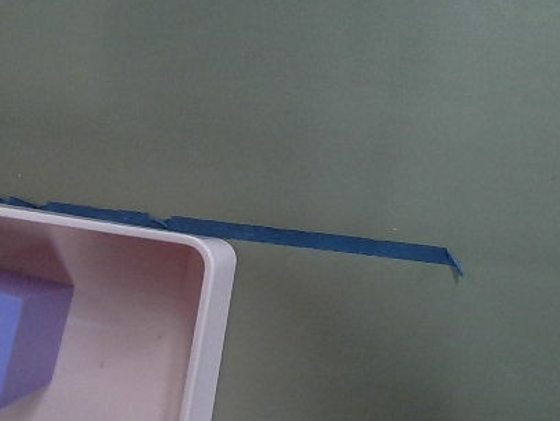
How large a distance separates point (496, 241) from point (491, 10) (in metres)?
0.138

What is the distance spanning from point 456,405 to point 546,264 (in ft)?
0.323

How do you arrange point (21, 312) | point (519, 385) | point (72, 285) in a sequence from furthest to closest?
point (72, 285) > point (519, 385) > point (21, 312)

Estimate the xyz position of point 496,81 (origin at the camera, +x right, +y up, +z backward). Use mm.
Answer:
(129, 77, -371)

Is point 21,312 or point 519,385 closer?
point 21,312

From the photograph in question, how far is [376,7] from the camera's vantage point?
1.246ft

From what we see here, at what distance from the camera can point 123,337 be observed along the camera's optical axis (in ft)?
1.314

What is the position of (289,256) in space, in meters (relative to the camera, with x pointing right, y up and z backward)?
(0.006, -0.028, -0.388)

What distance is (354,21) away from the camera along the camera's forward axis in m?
0.382

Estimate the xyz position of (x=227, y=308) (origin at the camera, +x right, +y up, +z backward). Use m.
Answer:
(-0.031, -0.058, -0.381)

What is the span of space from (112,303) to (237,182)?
0.108 m

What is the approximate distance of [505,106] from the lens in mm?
370

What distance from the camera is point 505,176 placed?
1.216ft

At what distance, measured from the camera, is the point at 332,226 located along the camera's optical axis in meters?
0.385

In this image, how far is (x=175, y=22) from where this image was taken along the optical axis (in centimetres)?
39.7

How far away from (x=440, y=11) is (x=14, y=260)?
0.306 metres

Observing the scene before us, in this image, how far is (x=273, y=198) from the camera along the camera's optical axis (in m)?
0.389

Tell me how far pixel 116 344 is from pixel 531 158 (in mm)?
275

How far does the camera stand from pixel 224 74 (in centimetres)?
39.3

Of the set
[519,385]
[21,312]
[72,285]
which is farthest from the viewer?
[72,285]

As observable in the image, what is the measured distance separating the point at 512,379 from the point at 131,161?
26.4cm

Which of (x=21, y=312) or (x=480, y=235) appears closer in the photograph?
(x=21, y=312)
